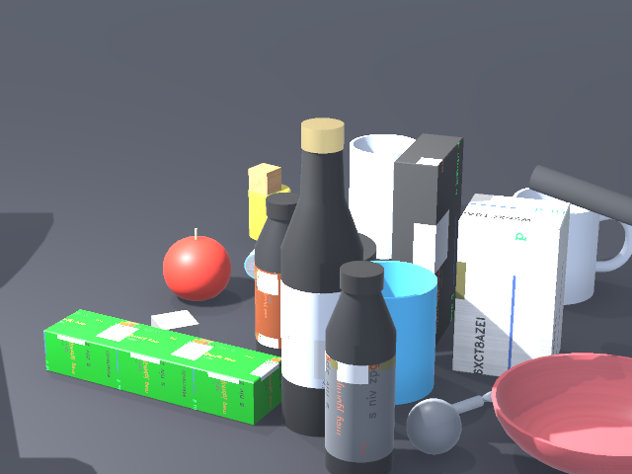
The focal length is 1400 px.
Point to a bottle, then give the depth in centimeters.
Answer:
(313, 274), 98.4 centimeters

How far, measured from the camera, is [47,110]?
6.106 ft

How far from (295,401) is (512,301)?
0.20 meters

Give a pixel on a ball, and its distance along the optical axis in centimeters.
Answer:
[434,426], 98.4 centimeters

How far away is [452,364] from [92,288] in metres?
0.36

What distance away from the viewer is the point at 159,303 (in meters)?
1.26

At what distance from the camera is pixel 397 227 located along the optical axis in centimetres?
113.6

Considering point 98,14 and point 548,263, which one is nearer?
point 548,263

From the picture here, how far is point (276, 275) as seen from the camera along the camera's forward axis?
3.654 feet

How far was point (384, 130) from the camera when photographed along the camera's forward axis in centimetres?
177.4

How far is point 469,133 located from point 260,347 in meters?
0.70

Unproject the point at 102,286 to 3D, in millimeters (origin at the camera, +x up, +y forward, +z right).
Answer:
(-46, 1295, -198)

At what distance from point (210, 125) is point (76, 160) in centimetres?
20.9

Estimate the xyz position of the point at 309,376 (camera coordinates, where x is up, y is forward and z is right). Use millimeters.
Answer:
(-101, 1013, -5)

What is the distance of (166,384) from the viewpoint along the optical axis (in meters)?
1.07

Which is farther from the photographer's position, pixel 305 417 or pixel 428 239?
pixel 428 239

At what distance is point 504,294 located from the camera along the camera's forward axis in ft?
3.60

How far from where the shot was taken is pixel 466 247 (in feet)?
3.58

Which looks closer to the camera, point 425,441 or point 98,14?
point 425,441
